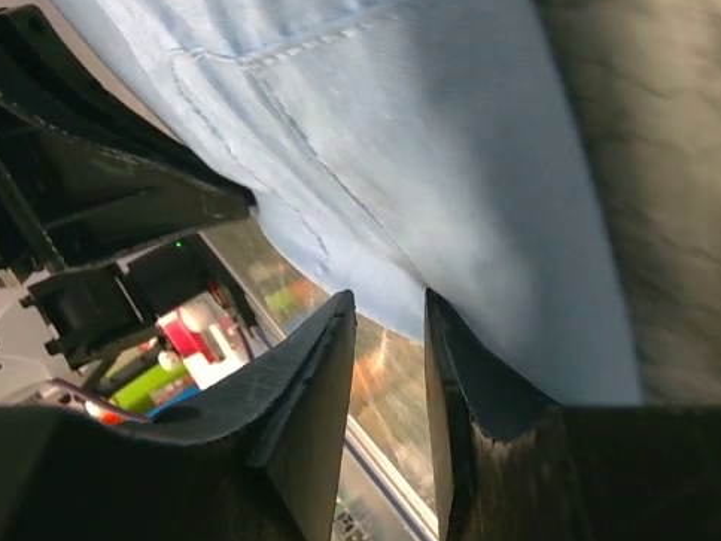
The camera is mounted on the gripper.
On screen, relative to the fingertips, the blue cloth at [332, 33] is higher.
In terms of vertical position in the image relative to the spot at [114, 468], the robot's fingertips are further up.
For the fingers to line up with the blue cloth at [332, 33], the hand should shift 0.3 in left.
